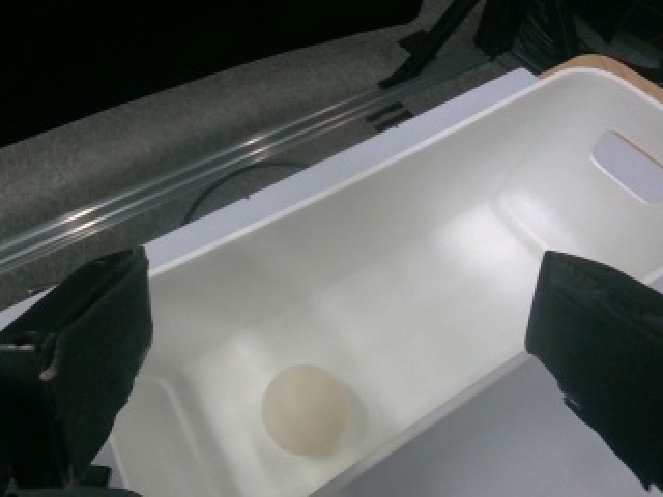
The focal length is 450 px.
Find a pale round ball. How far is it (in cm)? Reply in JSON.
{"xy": [301, 408], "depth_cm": 23.0}
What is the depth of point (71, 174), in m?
1.206
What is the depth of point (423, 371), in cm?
23.8
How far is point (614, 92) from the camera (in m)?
0.211
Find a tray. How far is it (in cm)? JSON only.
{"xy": [434, 249], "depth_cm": 27.5}
